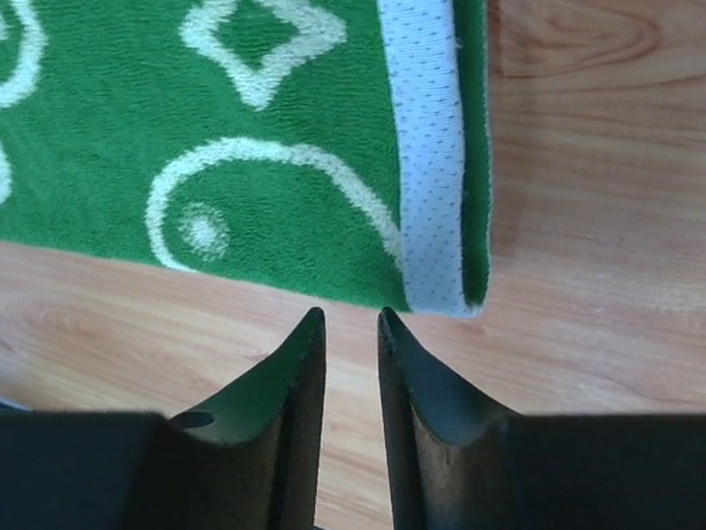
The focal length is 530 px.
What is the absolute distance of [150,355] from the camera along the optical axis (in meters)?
0.30

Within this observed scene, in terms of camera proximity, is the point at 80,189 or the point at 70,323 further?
the point at 70,323

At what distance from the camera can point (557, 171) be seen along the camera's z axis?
0.432 ft

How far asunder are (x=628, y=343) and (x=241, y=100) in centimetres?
13.4

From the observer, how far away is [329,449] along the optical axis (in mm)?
295

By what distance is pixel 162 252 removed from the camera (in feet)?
0.67

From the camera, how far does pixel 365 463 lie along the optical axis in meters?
0.29

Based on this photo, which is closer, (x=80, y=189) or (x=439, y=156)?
(x=439, y=156)

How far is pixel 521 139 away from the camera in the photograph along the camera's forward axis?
0.424 feet

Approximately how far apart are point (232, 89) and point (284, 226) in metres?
0.04

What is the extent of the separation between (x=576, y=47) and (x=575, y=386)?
11.7cm

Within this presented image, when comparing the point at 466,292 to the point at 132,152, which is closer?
the point at 466,292

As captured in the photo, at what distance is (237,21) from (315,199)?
0.172ft

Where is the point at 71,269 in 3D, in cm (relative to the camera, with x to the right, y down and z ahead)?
(-14.4, 0.2, 27.1)

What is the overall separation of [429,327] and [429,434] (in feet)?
0.42

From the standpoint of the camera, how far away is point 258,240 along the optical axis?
0.586 ft

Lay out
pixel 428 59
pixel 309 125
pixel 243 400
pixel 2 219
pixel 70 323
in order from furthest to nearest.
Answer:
pixel 70 323, pixel 2 219, pixel 309 125, pixel 428 59, pixel 243 400

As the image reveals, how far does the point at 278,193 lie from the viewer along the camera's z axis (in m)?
0.16

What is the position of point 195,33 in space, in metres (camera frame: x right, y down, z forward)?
(-0.041, -0.061, 0.136)

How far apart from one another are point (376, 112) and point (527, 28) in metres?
0.04

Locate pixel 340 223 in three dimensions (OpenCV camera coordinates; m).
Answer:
(-0.004, -0.012, 0.159)

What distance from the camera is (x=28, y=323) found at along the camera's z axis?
1.139 ft

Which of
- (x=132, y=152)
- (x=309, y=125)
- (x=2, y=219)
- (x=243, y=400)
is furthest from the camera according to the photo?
(x=2, y=219)
